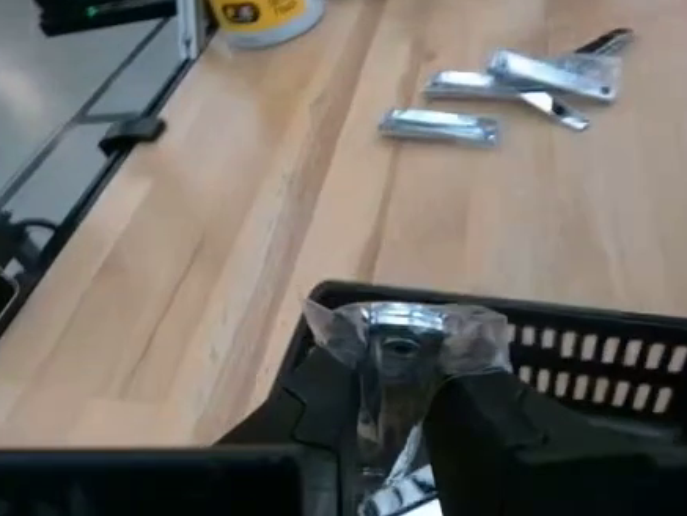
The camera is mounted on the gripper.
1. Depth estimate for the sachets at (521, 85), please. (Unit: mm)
328 mm
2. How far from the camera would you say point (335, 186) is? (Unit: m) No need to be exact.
0.32 m
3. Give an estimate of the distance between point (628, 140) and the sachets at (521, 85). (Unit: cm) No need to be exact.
8 cm
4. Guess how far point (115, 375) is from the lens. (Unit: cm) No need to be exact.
27 cm
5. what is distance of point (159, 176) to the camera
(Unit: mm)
376 mm
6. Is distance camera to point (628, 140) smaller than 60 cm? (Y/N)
Y
